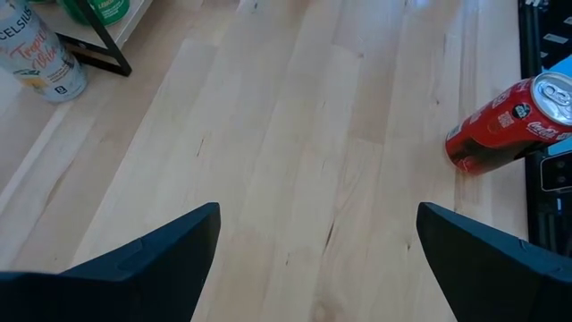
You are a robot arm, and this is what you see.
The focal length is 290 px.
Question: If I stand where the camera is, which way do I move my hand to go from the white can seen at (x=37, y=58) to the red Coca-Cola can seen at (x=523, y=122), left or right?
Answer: right

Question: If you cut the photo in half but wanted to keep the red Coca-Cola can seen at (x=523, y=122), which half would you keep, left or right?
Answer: right

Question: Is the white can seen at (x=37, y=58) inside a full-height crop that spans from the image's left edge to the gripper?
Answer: yes

